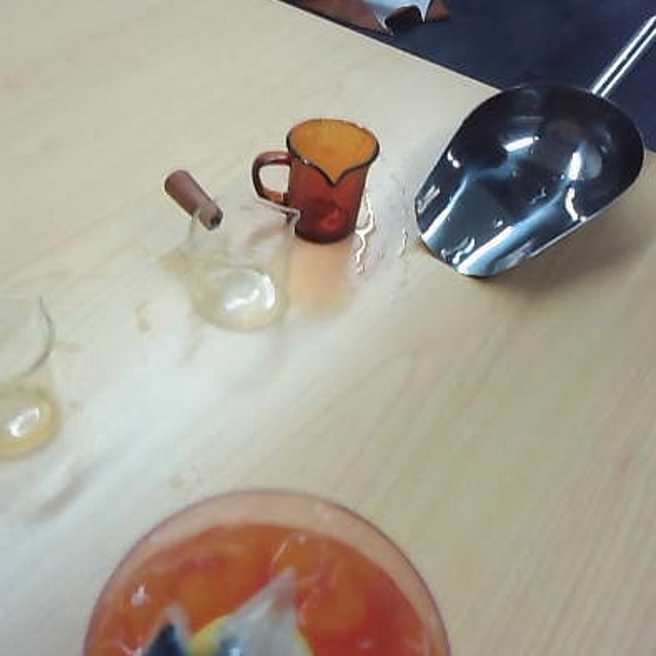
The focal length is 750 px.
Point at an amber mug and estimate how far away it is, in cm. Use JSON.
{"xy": [328, 155], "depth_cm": 48.9}
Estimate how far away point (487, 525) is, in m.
0.374
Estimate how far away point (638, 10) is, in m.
2.505
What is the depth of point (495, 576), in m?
0.357
